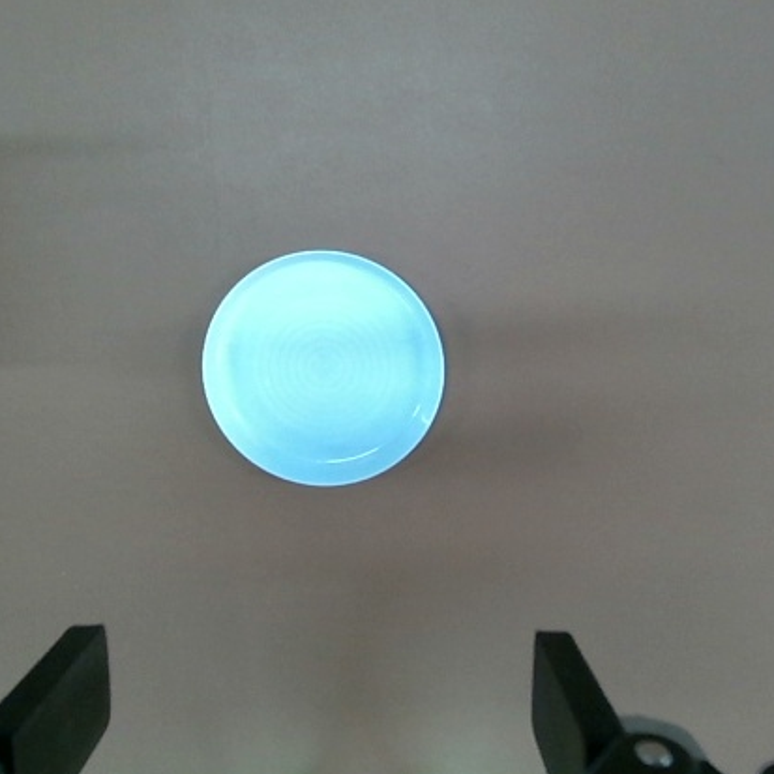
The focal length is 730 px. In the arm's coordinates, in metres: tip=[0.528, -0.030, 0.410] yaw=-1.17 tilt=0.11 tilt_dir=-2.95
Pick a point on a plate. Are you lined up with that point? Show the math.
Plate: pixel (323, 364)
Going straight down, the gripper lands at: (368, 345)
Error right in the image ≈ -0.036 m
Error up in the image ≈ -0.015 m
Image right, in the arm's axes = (cos(yaw), sin(yaw)) = (cos(-1.17), sin(-1.17)) = (0.390, -0.921)
Image up, in the arm's axes = (-sin(yaw), cos(yaw)) = (0.921, 0.390)
Move = error right * image right + error up * image up = -0.036 * (0.390, -0.921) + (-0.015) * (0.921, 0.390) = (-0.028, 0.027) m
Target = tip + move = (0.528, -0.030) + (-0.028, 0.027) = (0.500, -0.003) m
Length of the move = sqrt((-0.028)^2 + 0.027^2) = 0.039 m
Lined up (within 0.02 m)? 0.039 >= 0.02, so no
